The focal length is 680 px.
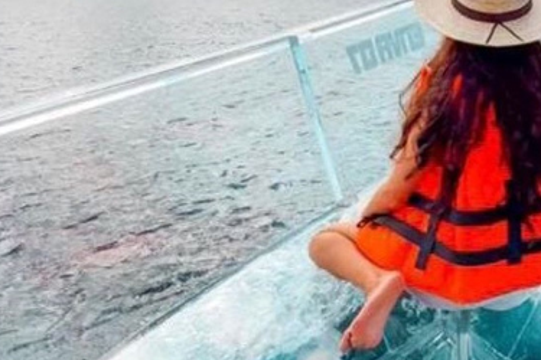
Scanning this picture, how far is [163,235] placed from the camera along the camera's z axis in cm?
691

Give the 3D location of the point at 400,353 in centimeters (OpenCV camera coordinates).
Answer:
(37, 50, 195)

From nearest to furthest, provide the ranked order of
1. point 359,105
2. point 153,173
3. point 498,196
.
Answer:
1. point 498,196
2. point 359,105
3. point 153,173

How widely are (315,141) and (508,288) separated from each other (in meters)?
1.59

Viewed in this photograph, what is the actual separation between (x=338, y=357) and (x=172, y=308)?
2.09ft

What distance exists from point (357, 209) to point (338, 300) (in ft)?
1.40

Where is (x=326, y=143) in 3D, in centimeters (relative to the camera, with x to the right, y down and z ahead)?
(24, -16, 291)

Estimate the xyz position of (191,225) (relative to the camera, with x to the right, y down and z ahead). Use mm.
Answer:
(-786, 454, 7115)

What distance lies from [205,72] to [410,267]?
1.02 metres

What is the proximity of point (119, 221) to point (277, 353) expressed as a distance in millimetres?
5597

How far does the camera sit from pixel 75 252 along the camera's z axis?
665cm

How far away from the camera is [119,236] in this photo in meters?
6.98

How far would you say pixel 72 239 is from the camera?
22.9 ft

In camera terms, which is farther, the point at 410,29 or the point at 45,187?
the point at 45,187

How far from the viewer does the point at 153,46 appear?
92.8 ft

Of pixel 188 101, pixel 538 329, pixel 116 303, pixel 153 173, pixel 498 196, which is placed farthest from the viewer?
pixel 188 101

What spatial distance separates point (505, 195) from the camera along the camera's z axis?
1376mm

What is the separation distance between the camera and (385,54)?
2.70 m

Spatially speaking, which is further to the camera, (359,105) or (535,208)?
(359,105)

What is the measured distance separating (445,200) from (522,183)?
16 centimetres

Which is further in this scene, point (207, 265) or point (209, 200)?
point (209, 200)

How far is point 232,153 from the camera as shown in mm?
9523

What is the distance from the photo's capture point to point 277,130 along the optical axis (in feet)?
34.4
